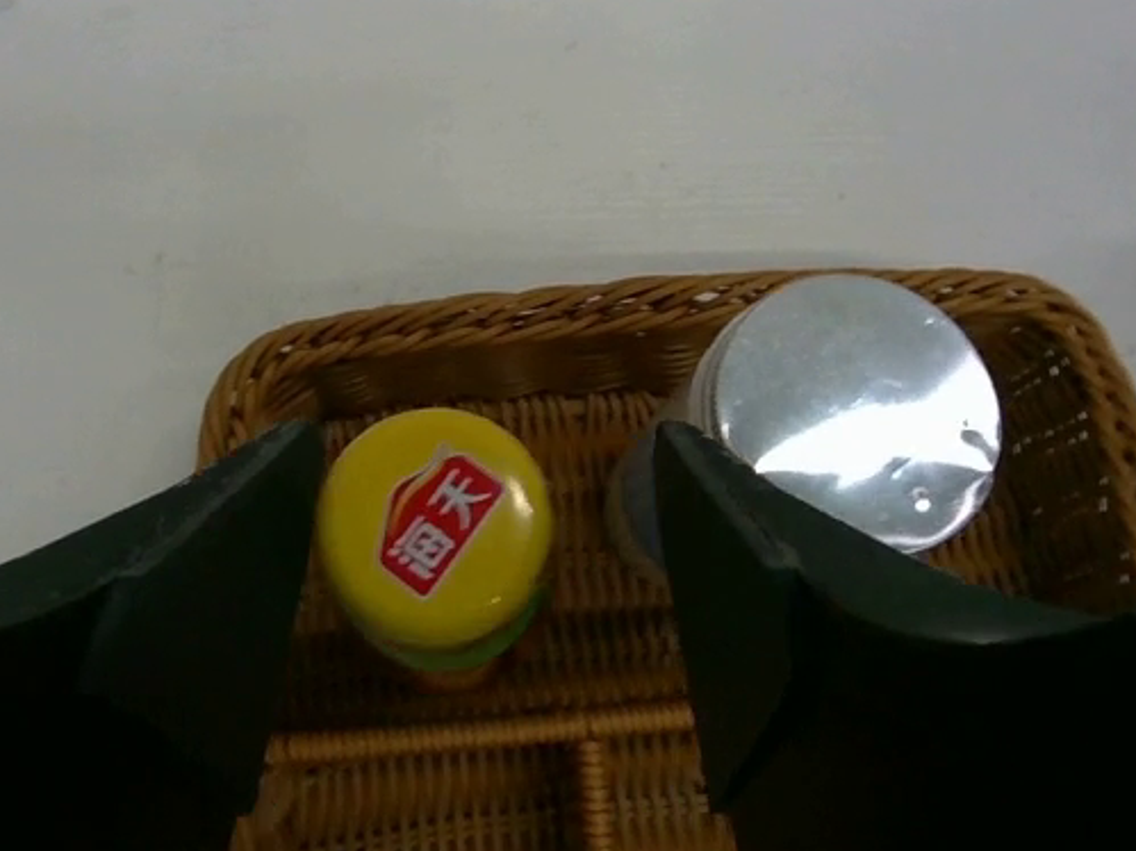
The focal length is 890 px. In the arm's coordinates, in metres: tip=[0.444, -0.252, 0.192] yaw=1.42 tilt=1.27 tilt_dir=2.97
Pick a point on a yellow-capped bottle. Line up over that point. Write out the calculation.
Yellow-capped bottle: pixel (433, 533)
Going straight down, the gripper lands at: (483, 441)
Error right in the image ≈ -0.007 m
Error up in the image ≈ -0.019 m
Image right, in the arm's axes = (cos(yaw), sin(yaw)) = (cos(1.42), sin(1.42)) = (0.150, 0.989)
Image up, in the arm's axes = (-sin(yaw), cos(yaw)) = (-0.989, 0.150)
Move = error right · image right + error up · image up = -0.007 · (0.150, 0.989) + (-0.019) · (-0.989, 0.150) = (0.018, -0.010) m
New position = tip + move = (0.444, -0.252) + (0.018, -0.010) = (0.462, -0.262) m
Length of the move = √(0.018² + (-0.010)²) = 0.021 m
Lined up to begin with (within 0.02 m)? 0.021 ≥ 0.02, so no
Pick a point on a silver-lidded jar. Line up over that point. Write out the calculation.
Silver-lidded jar: pixel (859, 401)
Going straight down, the gripper lands at: (483, 441)
Error right in the image ≈ 0.075 m
Error up in the image ≈ 0.013 m
Image right, in the arm's axes = (cos(yaw), sin(yaw)) = (cos(1.42), sin(1.42)) = (0.150, 0.989)
Image up, in the arm's axes = (-sin(yaw), cos(yaw)) = (-0.989, 0.150)
Move = error right · image right + error up · image up = 0.075 · (0.150, 0.989) + 0.013 · (-0.989, 0.150) = (-0.002, 0.076) m
New position = tip + move = (0.444, -0.252) + (-0.002, 0.076) = (0.442, -0.176) m
Length of the move = √((-0.002)² + 0.076²) = 0.076 m
Lined up to begin with (within 0.02 m)? 0.076 ≥ 0.02, so no
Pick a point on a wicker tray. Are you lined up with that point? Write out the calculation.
Wicker tray: pixel (483, 331)
Going straight down, the gripper lands at: (483, 441)
Error right in the image ≈ 0.006 m
Error up in the image ≈ 0.068 m
Image right, in the arm's axes = (cos(yaw), sin(yaw)) = (cos(1.42), sin(1.42)) = (0.150, 0.989)
Image up, in the arm's axes = (-sin(yaw), cos(yaw)) = (-0.989, 0.150)
Move = error right · image right + error up · image up = 0.006 · (0.150, 0.989) + 0.068 · (-0.989, 0.150) = (-0.066, 0.016) m
New position = tip + move = (0.444, -0.252) + (-0.066, 0.016) = (0.378, -0.236) m
Length of the move = √((-0.066)² + 0.016²) = 0.068 m
Lined up (within 0.02 m)? 0.068 ≥ 0.02, so no
